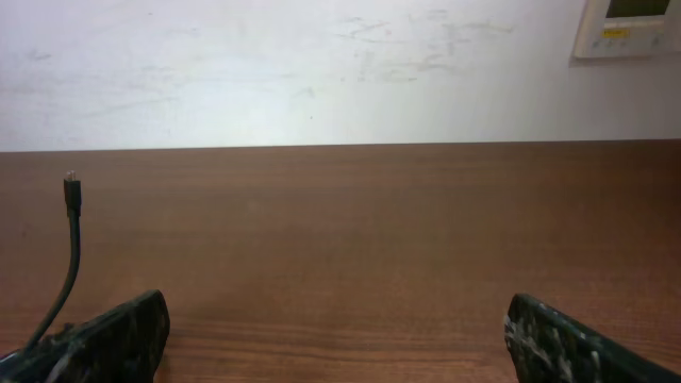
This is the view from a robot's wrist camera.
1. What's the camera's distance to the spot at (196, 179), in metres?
About 0.541 m
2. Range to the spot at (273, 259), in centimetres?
About 37.3 cm
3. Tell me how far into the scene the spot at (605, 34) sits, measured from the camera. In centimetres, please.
About 51.4 cm
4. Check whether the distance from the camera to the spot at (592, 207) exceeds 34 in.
No
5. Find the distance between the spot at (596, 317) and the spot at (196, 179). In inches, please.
About 20.6 in
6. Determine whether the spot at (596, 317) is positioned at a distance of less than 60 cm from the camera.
Yes
